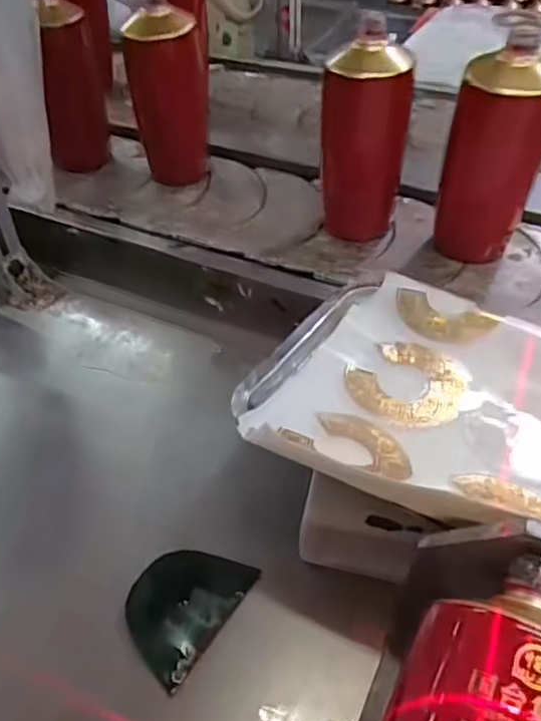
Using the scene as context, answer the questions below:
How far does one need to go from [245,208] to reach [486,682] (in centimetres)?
54.8

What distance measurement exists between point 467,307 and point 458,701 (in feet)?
1.103

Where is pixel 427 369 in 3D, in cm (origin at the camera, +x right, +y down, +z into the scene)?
(11.6, 0.7, 45.8)

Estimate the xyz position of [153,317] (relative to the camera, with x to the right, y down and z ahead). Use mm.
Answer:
(-115, -42, 598)

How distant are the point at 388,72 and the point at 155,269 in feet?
0.916

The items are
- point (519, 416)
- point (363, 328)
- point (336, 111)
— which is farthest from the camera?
point (336, 111)

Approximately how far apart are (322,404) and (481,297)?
0.695 ft

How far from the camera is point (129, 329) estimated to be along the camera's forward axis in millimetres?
574

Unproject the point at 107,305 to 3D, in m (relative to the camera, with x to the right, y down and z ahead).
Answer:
(-0.161, -0.055, 0.602)

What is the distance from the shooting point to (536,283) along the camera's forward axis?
570 millimetres

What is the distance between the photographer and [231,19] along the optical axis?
100.8 centimetres

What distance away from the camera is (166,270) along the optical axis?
1.969 ft

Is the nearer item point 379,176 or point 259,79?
point 379,176

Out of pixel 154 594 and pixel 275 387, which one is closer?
pixel 154 594

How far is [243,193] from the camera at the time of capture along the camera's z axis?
0.696 m

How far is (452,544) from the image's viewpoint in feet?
0.956

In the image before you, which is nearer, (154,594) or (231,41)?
(154,594)

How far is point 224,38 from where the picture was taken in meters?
1.014

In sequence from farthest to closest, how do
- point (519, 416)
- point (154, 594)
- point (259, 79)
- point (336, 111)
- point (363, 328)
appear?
1. point (259, 79)
2. point (336, 111)
3. point (363, 328)
4. point (519, 416)
5. point (154, 594)

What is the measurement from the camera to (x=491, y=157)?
53.7cm

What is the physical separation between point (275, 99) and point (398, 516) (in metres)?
0.714

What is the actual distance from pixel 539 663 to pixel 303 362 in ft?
0.891

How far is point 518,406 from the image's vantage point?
1.415 ft
